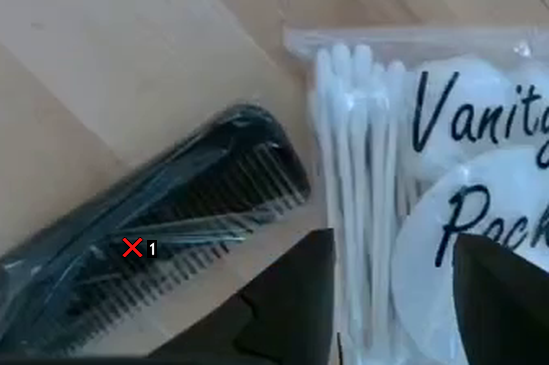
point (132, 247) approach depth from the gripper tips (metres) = 0.016
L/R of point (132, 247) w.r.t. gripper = left
